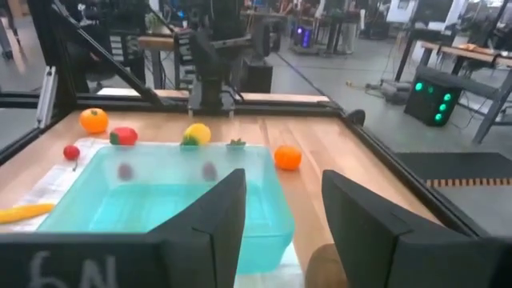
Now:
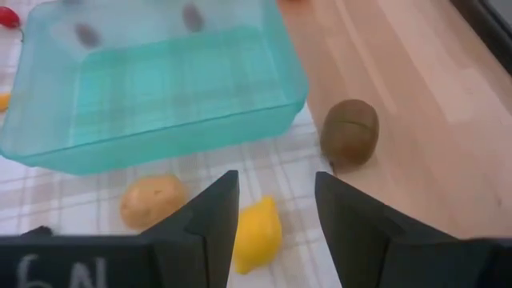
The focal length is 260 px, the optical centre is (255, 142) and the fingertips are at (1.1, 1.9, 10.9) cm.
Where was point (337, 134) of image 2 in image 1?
[319, 271]
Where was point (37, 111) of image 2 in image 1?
[67, 218]
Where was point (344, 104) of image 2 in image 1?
[325, 247]
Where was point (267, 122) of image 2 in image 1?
[260, 251]
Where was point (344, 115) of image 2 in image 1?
[325, 256]
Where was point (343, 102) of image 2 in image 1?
[324, 245]
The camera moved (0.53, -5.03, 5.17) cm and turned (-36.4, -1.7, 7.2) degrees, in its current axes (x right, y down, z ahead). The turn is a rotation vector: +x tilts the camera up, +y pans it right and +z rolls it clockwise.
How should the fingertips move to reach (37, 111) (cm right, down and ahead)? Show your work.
Match in image 1: (67, 218)
Lens distortion: small
Corrected for the turn = (67, 218) rotated by (36.4, 1.7, -7.2) degrees = (80, 70)
Parallax in x = 80 − 37 = 43 px
Pixels from centre = 80 − 255 = -175 px
Depth = (focal length × move right − pixels from centre × move ahead) / parallax = (260 × 0.53 − (-175) × 5.17) / 43 = (137.8 − (-904.75)) / 43 = 1042.55 / 43 = 24.2 cm
Right of the camera ≈ -20.6 cm
Down from the camera ≈ -2.9 cm
Offset = (right, down, depth) − fingertips = (-20.6, -2.9, 24.2) − (1.1, 1.9, 10.9) = (-21.7, -4.8, 13.3) cm
Would the fingertips close on that exact spot? no
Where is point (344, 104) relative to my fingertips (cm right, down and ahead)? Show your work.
Match in image 1: (325, 247)
Lens distortion: small
Corrected for the turn = (325, 247) rotated by (36.4, 1.7, -7.2) degrees = (333, 66)
Parallax in y = 66 − 104 = -38 px
Pixels from centre = 66 − 142 = -76 px
Depth = (focal length × move down − pixels from centre × move ahead) / parallax = (260 × (-5.03) − (-76) × 5.17) / (-38) = (-1307.8 − (-392.92)) / (-38) = -914.88 / (-38) = 24.1 cm
Right of the camera = (x − centre x) × depth / focal length = (344 − 255) × 24.1 / 260 = 8.2 cm
Down from the camera = (y − centre y) × depth / focal length = (104 − 142) × 24.1 / 260 = -3.5 cm
Offset = (right, down, depth) − fingertips = (8.2, -3.5, 24.1) − (1.1, 1.9, 10.9) = (7.1, -5.4, 13.2) cm
Would the fingertips close on that exact spot? no
